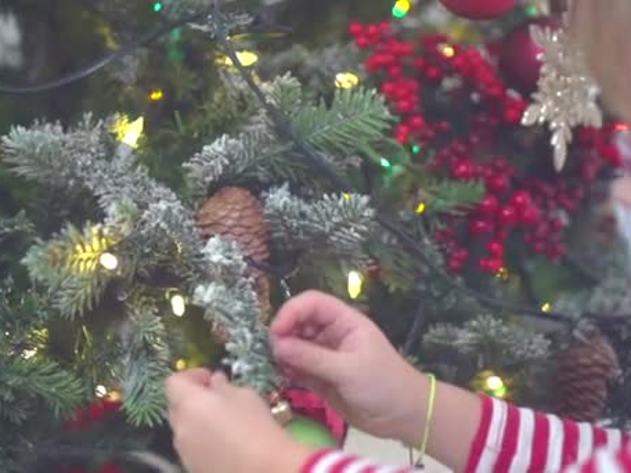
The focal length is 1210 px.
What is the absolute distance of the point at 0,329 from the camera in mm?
691

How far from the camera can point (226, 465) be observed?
0.57m

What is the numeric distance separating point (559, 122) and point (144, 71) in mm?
288

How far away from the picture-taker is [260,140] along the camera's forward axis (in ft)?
2.42

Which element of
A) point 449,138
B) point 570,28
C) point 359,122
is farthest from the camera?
point 449,138

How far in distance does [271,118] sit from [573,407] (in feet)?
0.98

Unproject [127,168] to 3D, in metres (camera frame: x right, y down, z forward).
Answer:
(-0.11, -0.04, 0.70)

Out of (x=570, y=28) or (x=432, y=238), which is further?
(x=432, y=238)

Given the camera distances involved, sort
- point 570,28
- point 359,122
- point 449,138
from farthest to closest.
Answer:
point 449,138
point 359,122
point 570,28

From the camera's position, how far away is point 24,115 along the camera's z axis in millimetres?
860

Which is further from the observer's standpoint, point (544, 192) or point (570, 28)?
point (544, 192)

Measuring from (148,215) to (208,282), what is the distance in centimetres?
5

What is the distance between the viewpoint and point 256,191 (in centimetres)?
76

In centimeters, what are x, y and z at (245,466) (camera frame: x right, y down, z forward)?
(-3, 11, 56)

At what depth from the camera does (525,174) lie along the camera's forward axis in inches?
38.3

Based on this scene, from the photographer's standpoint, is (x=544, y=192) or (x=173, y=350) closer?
(x=173, y=350)

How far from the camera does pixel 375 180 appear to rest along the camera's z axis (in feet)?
2.82

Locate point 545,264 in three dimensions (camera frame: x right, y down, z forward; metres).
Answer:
(0.19, 0.02, 1.02)

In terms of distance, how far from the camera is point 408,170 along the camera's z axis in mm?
888

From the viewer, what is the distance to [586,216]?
1047 mm

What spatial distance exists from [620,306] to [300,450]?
46 centimetres

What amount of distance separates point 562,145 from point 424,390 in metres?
0.23

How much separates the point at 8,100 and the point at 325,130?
0.25 m
